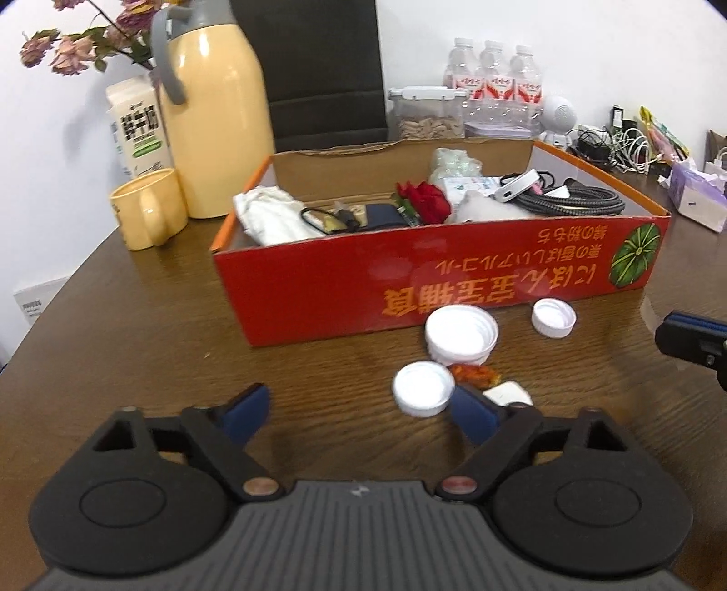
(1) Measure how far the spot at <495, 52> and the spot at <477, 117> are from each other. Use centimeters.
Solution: They're about 14.8 centimeters apart.
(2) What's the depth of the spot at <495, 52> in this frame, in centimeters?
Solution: Roughly 47.0 centimeters from the viewpoint.
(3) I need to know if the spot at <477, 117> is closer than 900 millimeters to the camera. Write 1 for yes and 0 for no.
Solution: 1
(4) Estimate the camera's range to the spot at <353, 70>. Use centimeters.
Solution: Depth: 42.2 centimeters.
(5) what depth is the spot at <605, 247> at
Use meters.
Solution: It's roughly 0.187 meters from the lens.
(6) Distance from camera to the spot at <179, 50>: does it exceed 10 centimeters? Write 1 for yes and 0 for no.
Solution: 1
